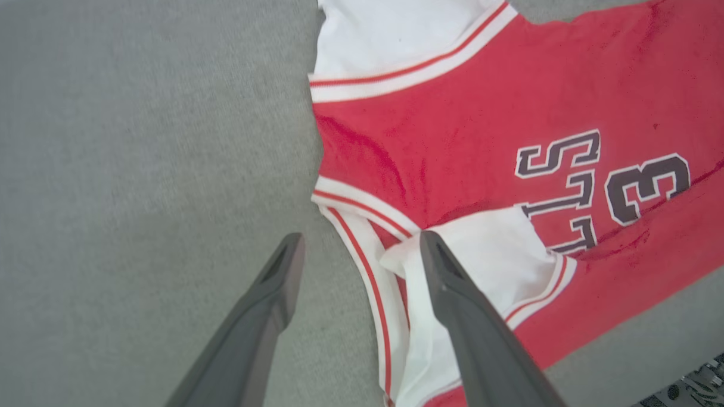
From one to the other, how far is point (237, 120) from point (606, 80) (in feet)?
0.980

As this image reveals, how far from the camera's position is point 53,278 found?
22.2cm

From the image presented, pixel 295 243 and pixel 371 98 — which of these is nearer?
pixel 295 243

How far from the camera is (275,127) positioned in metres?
0.228

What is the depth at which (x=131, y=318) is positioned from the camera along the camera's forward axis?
0.730 ft

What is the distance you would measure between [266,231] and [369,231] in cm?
7.9

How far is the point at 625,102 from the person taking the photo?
223 millimetres

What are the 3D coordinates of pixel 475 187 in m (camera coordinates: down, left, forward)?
(-0.012, -0.085, 0.219)

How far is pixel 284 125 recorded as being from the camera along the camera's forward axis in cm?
22.8

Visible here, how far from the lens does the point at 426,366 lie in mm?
203

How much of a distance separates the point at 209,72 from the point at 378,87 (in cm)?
13.5

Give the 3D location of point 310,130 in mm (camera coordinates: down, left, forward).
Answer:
(-58, 40, 227)

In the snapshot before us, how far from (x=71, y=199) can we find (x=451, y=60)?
312mm

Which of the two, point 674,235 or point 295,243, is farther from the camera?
point 674,235

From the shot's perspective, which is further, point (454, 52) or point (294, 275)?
point (454, 52)

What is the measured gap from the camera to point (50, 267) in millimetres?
221

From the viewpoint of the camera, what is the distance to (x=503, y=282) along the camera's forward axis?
215mm

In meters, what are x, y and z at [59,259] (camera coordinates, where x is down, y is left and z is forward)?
(0.043, 0.234, 0.221)

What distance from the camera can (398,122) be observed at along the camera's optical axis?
0.214 m

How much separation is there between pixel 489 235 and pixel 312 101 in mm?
165

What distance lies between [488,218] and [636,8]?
9.37 inches
